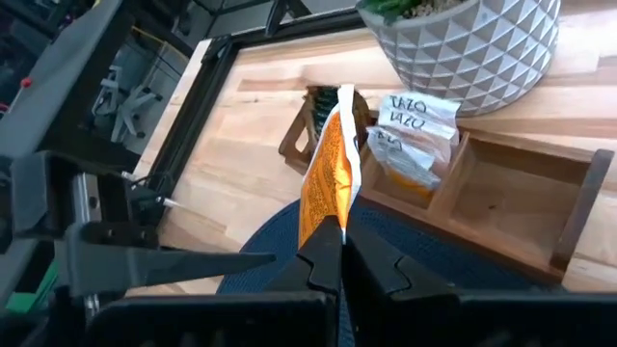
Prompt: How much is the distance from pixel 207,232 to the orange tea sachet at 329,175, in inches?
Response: about 14.4 in

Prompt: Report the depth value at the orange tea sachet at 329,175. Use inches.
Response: about 4.4 in

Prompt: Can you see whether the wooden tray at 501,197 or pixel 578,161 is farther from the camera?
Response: the wooden tray at 501,197

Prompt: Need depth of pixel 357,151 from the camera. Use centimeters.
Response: about 10.4 cm

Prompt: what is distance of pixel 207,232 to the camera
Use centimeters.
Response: about 43.4 cm

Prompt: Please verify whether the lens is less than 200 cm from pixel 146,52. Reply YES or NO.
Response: NO

